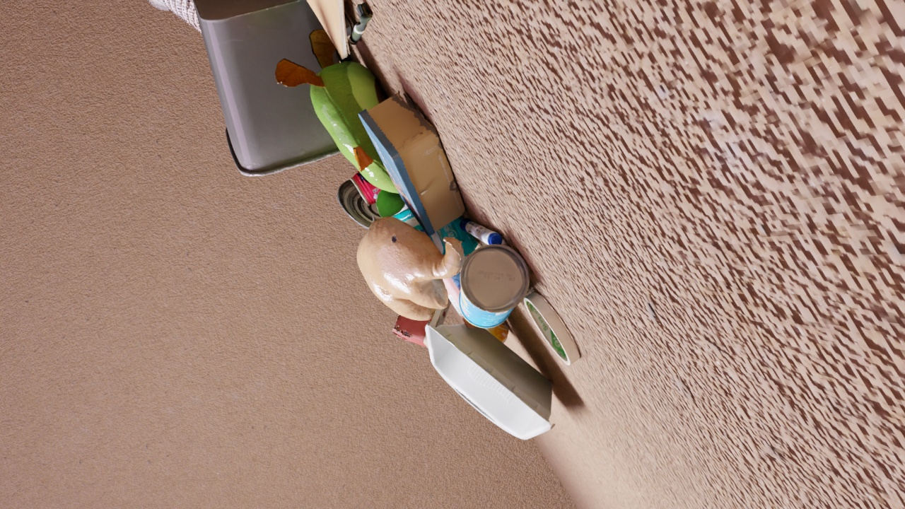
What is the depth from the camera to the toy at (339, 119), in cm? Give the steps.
Edge pixels: (282, 59), (400, 209)
Physical size across the view ≈ 24.7 cm
Size in pixels = √((400 - 282)² + (209 - 59)²) = 191 px
Focal length ≈ 650 px
Distance from the camera = focal length · physical size / size in pixels = 650 · 24.7 / 191 = 84.1 cm
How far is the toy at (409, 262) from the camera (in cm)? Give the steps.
Edge pixels: (361, 239), (457, 273)
Physical size across the view ≈ 12.7 cm
Size in pixels = √((457 - 361)² + (273 - 239)²) = 102 px
Distance from the camera = focal length · physical size / size in pixels = 650 · 12.7 / 102 = 80.9 cm
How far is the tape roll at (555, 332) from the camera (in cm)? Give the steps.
Edge pixels: (529, 293), (574, 361)
Physical size across the view ≈ 8.8 cm
Size in pixels = √((574 - 529)² + (361 - 293)²) = 82 px
Distance from the camera = focal length · physical size / size in pixels = 650 · 8.8 / 82 = 69.8 cm
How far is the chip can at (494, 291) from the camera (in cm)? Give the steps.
Edge pixels: (493, 244), (493, 327)
Physical size across the view ≈ 9.4 cm
Size in pixels = 327 - 244 = 83 px
Distance from the camera = focal length · physical size / size in pixels = 650 · 9.4 / 83 = 73.6 cm
